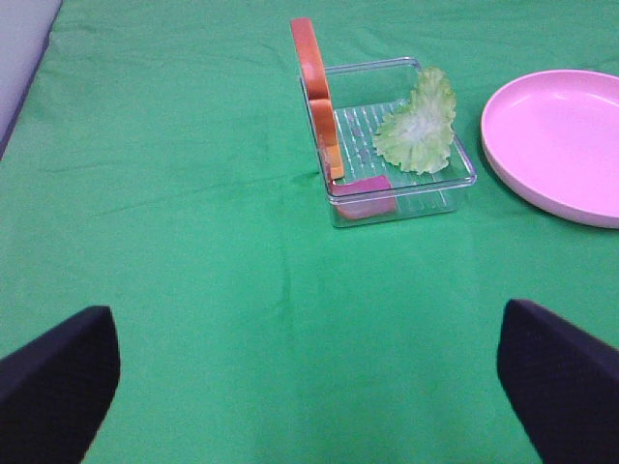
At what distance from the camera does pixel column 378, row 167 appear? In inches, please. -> 19.4 inches
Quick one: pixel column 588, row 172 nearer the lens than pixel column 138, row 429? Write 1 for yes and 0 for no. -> 0
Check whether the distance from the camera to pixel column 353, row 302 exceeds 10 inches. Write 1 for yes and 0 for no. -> 1
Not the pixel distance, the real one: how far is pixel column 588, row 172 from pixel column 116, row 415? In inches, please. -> 18.3 inches
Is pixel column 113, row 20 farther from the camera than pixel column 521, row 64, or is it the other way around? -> pixel column 113, row 20
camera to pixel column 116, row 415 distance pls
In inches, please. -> 13.7 inches
